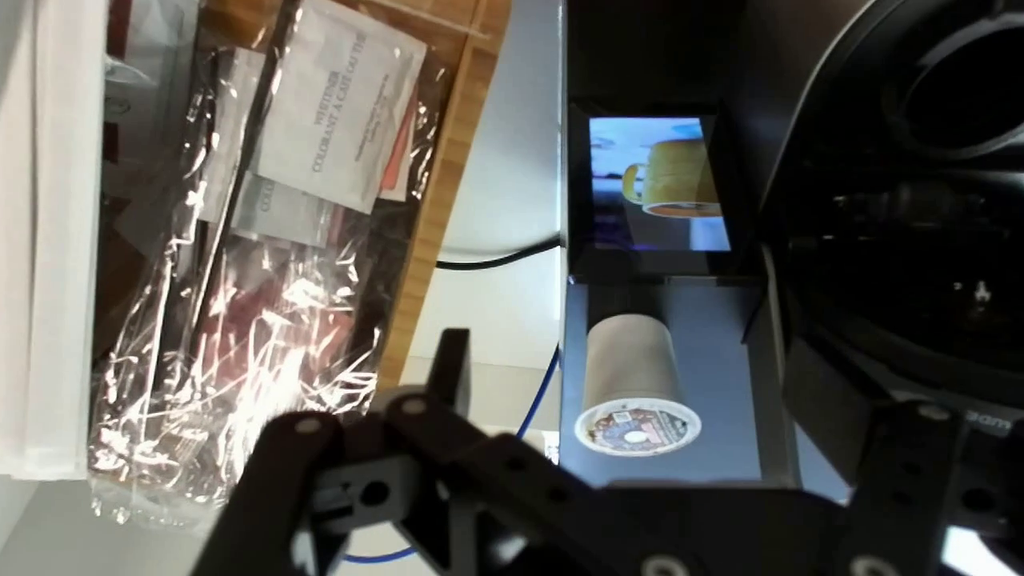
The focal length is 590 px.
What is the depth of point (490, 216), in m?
0.655
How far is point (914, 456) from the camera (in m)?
0.094
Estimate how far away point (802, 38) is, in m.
0.213
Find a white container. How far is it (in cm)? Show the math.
Pixel: (634, 422)
Endpoints: (637, 314), (637, 456)
Size in the image = 456 − 314 = 142 px
Physical size ≈ 6.0 cm
Depth = focal length × physical size ÷ size in the image = 590 × 6.0 ÷ 142 = 24.9 cm
